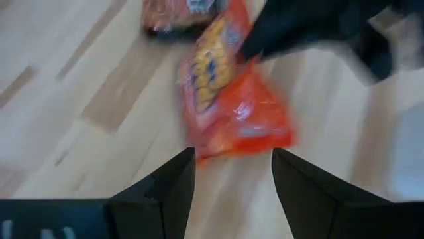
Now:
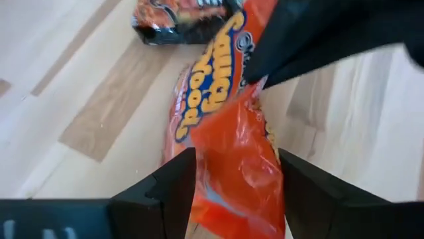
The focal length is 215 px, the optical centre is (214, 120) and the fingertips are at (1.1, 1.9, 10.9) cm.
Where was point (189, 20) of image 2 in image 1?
[183, 25]
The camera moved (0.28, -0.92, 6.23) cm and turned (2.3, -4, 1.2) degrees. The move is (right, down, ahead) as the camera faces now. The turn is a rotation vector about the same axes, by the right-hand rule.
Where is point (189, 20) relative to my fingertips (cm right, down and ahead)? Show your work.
Match in image 1: (183, 25)
Lens distortion: small
With the camera's turn undone = (183, 25) rotated by (-2.3, 4, -1.2) degrees = (197, 36)
Shift in y = 36 - 20 = 16 px
Pixels from centre = 36 - 120 = -84 px
Depth = (focal length * move down - pixels from centre * move ahead) / shift = (215 * (-0.92) - (-84) * 6.23) / 16 = (-197.8 - (-523.32)) / 16 = 325.52 / 16 = 20.3 cm
Right of the camera = (x - centre x) * depth / focal length = (189 - 214) * 20.3 / 215 = -2.4 cm
Down from the camera = (y - centre y) * depth / focal length = (20 - 120) * 20.3 / 215 = -9.4 cm
Offset = (right, down, depth) - fingertips = (-2.4, -9.4, 20.3) - (1.1, 1.9, 10.9) = (-3.5, -11.3, 9.4) cm
Between the fingers? no
